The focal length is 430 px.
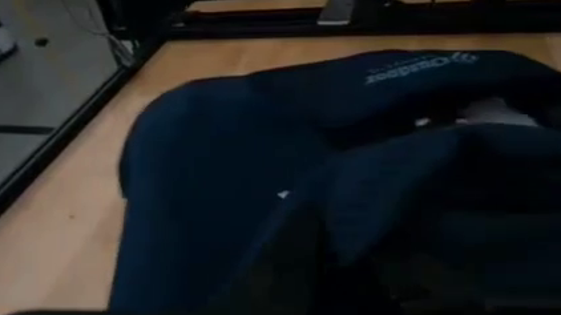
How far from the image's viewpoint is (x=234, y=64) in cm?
68.6

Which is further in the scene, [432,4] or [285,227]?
[432,4]

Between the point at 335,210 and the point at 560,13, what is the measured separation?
2.185 ft

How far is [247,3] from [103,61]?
8.006 feet

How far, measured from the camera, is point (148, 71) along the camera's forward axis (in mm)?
714

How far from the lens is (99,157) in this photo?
0.549 m

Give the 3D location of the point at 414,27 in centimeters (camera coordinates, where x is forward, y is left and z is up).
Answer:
(64.8, -20.2, 19.8)

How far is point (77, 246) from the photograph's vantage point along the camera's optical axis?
0.437m

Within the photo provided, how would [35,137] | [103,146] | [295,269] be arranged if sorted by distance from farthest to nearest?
[35,137] → [103,146] → [295,269]

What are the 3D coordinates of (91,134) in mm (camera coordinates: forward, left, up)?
(590, 262, 31)

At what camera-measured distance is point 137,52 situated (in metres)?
0.733

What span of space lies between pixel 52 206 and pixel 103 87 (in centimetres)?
23.8

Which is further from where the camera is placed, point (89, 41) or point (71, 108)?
point (89, 41)

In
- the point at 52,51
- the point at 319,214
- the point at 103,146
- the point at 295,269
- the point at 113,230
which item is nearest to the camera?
the point at 295,269

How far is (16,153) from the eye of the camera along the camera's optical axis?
227.1 centimetres

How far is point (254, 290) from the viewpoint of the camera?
61 mm

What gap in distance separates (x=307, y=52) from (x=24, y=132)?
2307 mm

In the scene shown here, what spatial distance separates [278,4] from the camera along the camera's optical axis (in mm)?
847

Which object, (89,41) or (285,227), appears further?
(89,41)

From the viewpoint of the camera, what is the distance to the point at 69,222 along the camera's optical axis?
0.464 metres

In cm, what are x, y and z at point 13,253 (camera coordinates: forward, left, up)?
(44.2, 27.6, -9.9)

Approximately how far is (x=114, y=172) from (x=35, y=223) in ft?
0.334

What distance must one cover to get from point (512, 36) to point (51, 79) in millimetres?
2996
